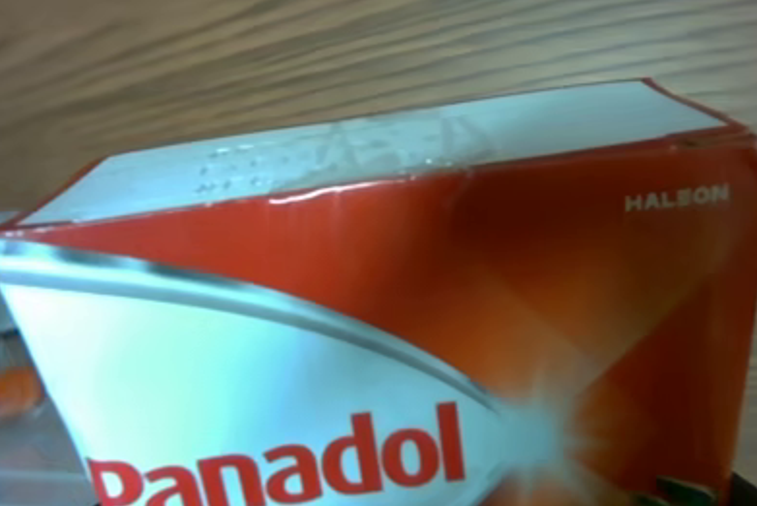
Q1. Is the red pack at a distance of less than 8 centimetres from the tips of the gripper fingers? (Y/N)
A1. Y.

